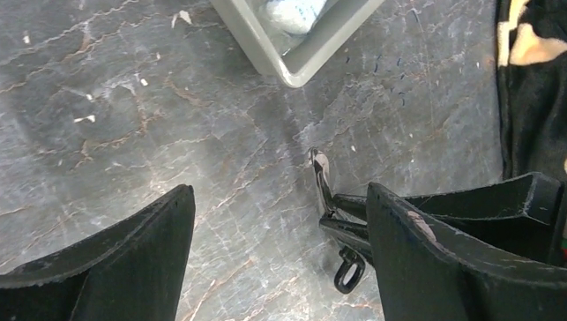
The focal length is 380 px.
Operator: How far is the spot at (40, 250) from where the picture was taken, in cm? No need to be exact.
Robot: 18 centimeters
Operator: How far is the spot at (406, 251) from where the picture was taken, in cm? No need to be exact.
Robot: 10 centimeters
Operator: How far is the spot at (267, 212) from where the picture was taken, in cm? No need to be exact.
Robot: 26 centimeters
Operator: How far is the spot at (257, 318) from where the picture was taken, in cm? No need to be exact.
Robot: 27 centimeters
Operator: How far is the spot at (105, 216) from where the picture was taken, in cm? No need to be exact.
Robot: 20 centimeters
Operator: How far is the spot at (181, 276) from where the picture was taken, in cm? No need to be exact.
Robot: 13 centimeters
